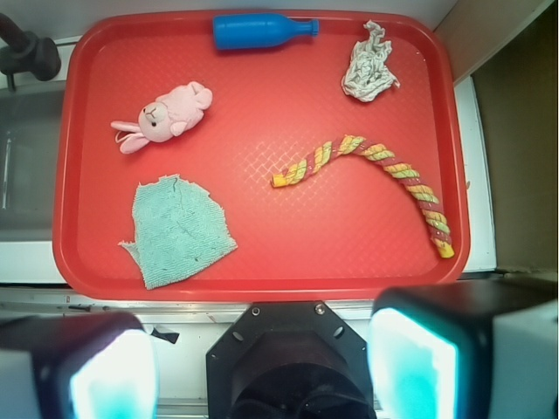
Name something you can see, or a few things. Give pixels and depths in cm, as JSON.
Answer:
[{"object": "wad", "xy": [369, 65], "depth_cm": 30.8}]

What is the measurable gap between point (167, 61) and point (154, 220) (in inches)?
6.95

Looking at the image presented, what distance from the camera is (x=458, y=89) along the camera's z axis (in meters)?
0.313

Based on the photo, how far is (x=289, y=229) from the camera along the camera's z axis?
0.298 meters

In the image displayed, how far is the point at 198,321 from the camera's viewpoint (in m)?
0.291

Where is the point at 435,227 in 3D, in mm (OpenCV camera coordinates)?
(175, 14, 290)

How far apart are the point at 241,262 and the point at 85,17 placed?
0.326m

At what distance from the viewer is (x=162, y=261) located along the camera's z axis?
28.8 centimetres

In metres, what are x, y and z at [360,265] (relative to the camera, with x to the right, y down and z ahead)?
(0.098, 0.054, 0.296)

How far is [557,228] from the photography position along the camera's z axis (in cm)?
22.7

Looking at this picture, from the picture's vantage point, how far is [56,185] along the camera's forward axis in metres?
0.283

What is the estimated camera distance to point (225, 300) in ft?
0.927

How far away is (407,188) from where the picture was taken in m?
0.298

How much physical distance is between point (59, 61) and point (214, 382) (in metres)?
0.388

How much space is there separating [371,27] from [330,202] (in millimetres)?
206
